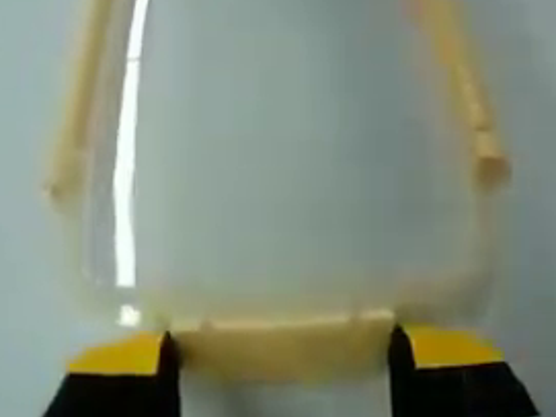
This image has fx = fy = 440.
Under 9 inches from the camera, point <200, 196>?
yes
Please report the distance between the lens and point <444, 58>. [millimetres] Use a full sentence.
The range from the camera to point <444, 58> is 154 millimetres.
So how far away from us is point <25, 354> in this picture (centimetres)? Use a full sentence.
The depth of point <25, 354> is 12 centimetres.
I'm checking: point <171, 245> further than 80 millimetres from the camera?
yes
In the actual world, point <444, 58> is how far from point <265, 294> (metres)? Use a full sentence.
distance from point <444, 58> to point <265, 294> is roughly 0.11 metres
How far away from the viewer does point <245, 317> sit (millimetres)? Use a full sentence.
The depth of point <245, 317> is 131 millimetres.
